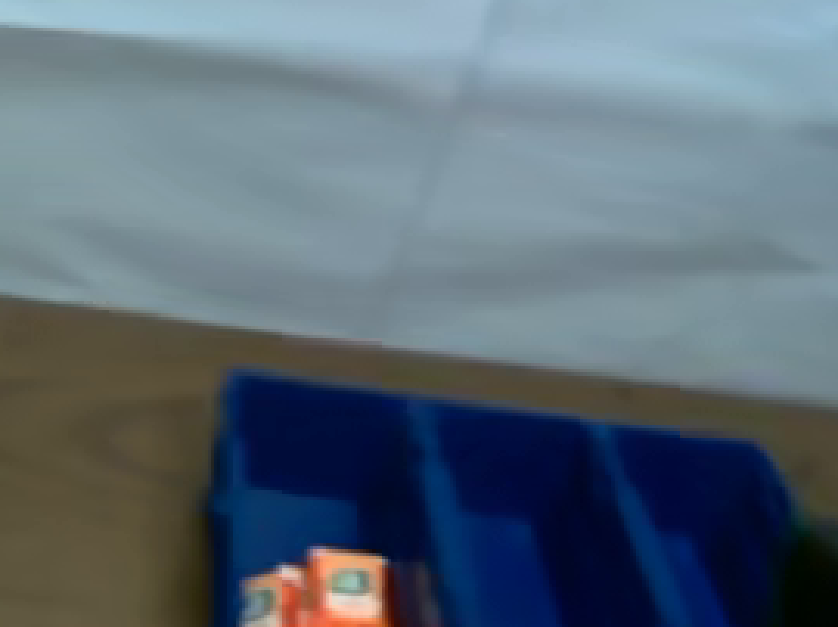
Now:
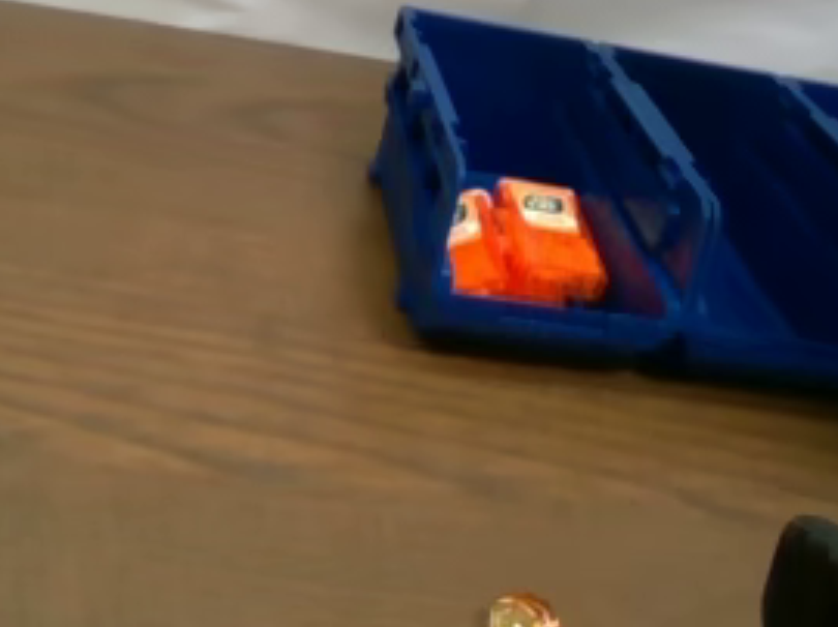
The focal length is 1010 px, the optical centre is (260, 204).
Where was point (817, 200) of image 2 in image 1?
[618, 570]
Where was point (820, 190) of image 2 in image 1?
[621, 562]
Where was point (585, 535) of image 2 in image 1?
out of view
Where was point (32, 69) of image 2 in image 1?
out of view
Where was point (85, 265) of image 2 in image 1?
out of view
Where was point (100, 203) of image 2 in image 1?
out of view
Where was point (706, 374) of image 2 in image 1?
out of view
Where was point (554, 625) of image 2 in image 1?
out of view
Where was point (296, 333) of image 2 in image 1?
out of view
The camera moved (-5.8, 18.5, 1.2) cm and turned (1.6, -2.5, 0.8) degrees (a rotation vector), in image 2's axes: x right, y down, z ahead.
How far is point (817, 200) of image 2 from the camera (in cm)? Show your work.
Same point in image 1: (618, 570)
Lens distortion: small
With the camera's turn undone = (618, 570) rotated by (-1.6, 2.5, -0.8) degrees = (678, 603)
Disparity in y = 603 - 200 = 403 px
Pixels from centre = 603 - 204 = 399 px
Depth = (focal length * move down - pixels from centre * move ahead) / disparity = (1010 * 18.5 - 399 * 1.2) / 403 = (18685 - 478.8) / 403 = 18206.2 / 403 = 45.2 cm
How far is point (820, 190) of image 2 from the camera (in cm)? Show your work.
Same point in image 1: (621, 562)
Lens distortion: small
With the camera's turn undone = (621, 562) rotated by (-1.6, 2.5, -0.8) degrees = (681, 595)
Disparity in y = 595 - 190 = 405 px
Pixels from centre = 595 - 204 = 391 px
Depth = (focal length * move down - pixels from centre * move ahead) / disparity = (1010 * 18.5 - 391 * 1.2) / 405 = (18685 - 469.2) / 405 = 18215.8 / 405 = 45.0 cm
